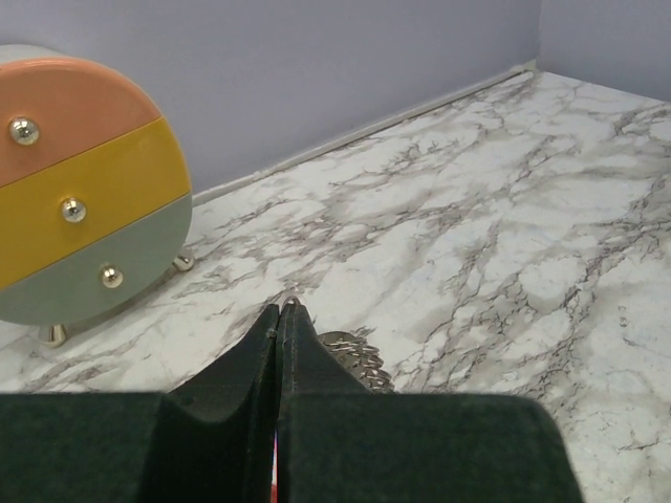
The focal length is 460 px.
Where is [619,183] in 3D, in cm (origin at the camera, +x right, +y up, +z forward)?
(31.7, 7.6, 52.9)

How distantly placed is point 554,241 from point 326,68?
0.391m

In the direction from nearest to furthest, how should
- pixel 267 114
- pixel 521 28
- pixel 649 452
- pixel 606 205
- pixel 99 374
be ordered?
1. pixel 649 452
2. pixel 99 374
3. pixel 606 205
4. pixel 267 114
5. pixel 521 28

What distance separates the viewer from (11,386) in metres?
0.409

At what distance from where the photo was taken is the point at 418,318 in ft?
1.357

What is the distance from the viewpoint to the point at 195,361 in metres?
0.408

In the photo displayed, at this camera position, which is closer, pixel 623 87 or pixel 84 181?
pixel 84 181

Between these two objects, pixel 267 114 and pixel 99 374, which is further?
pixel 267 114

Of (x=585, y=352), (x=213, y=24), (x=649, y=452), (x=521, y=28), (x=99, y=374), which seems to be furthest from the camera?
(x=521, y=28)

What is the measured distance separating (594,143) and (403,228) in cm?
29.2

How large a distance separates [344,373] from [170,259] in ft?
1.387

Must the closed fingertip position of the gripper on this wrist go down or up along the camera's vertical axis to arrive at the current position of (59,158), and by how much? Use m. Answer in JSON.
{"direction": "up", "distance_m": 0.098}

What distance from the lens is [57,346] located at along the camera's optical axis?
442 millimetres

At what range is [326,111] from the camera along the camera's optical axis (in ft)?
2.271

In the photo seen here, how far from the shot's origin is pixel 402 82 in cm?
73.7

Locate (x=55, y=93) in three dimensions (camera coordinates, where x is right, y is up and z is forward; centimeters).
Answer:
(-22.2, 12.5, 34.4)

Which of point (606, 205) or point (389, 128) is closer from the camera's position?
point (606, 205)

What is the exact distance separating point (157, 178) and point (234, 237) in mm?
142

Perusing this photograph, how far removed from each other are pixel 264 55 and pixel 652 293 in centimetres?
51.1

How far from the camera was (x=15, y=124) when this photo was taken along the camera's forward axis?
32.7 centimetres

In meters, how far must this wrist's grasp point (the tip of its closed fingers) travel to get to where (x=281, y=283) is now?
0.329

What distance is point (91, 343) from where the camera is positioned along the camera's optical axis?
0.440 m

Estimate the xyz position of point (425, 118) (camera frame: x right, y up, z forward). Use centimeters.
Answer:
(13.9, 20.7, 72.3)

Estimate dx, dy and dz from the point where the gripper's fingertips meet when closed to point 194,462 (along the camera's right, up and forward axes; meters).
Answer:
(0.005, 0.001, -0.108)

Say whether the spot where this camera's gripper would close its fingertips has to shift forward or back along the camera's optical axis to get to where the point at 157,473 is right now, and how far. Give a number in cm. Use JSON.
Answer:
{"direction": "back", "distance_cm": 11.7}

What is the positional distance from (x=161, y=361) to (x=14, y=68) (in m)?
0.268

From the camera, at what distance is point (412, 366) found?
375 millimetres
